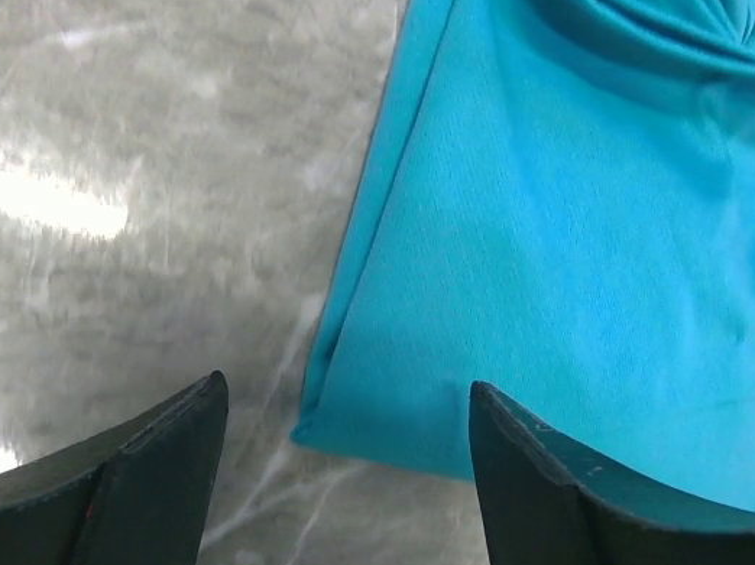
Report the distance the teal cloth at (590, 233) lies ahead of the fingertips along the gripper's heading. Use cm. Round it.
6cm
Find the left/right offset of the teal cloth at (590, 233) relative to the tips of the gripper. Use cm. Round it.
right 8cm
